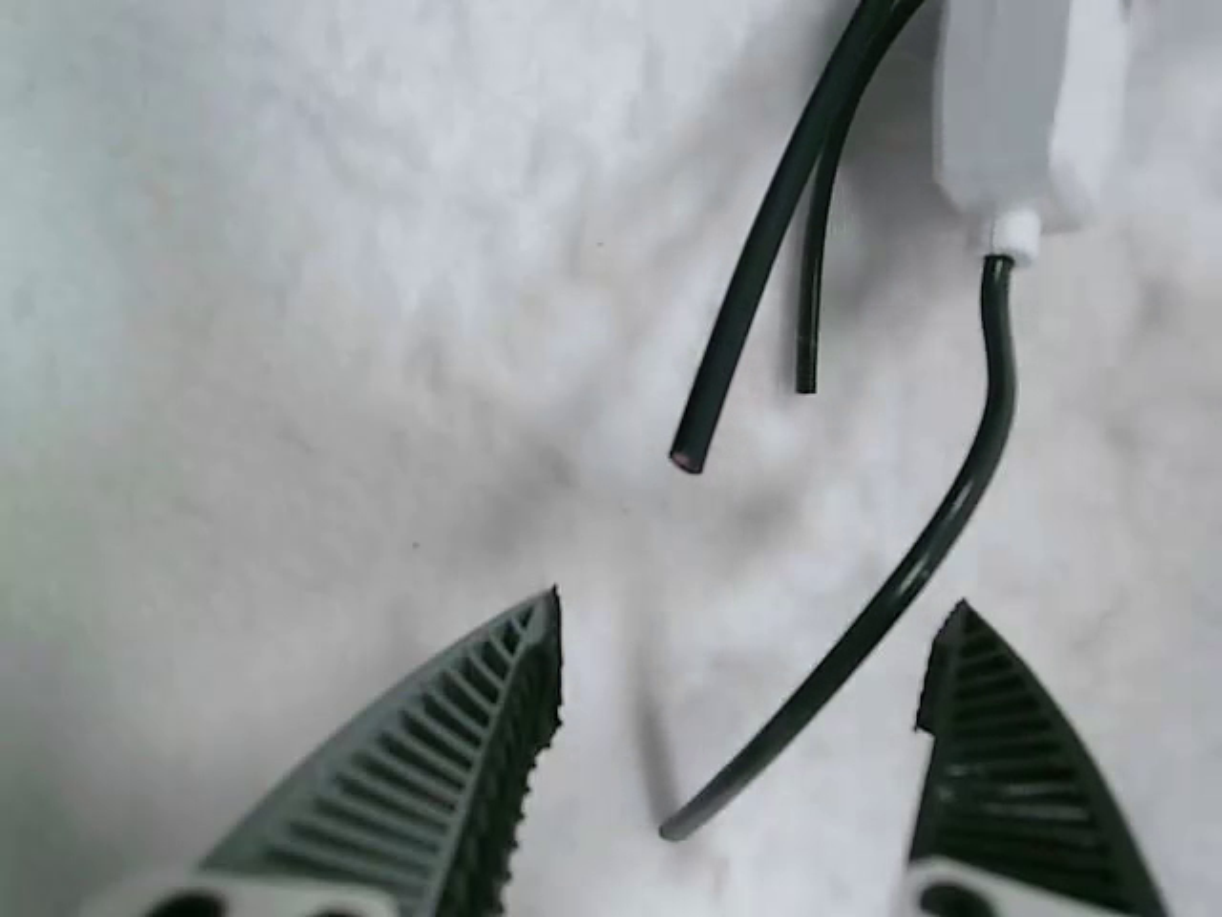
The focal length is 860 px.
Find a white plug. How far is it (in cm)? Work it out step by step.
Location: (1028, 115)
Endpoints: (937, 127), (1120, 134)
Span in pixels = sqrt((1120 - 937)^2 + (134 - 127)^2) = 183 px
True span ≈ 2.5 cm
Distance = focal length * true span / span in pixels = 860 * 2.5 / 183 = 11.7 cm
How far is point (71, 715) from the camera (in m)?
0.166
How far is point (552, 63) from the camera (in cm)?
15.4
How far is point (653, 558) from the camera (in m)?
0.155
